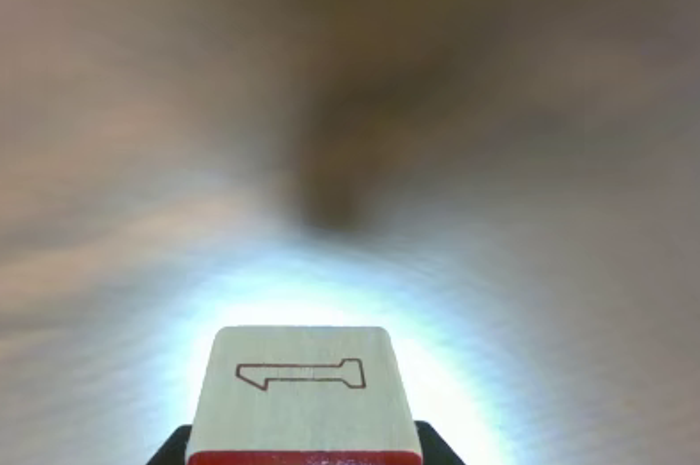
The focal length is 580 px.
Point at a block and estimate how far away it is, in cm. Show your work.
Location: (302, 453)
Opposite edges: (187, 453), (420, 453)
Span in the image = 420 - 187 = 233 px
Real span ~ 2.9 cm
Distance = focal length * real span / span in the image = 580 * 2.9 / 233 = 7.2 cm
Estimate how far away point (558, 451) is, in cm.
15.5
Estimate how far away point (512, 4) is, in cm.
12.3
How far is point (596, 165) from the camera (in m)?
0.131
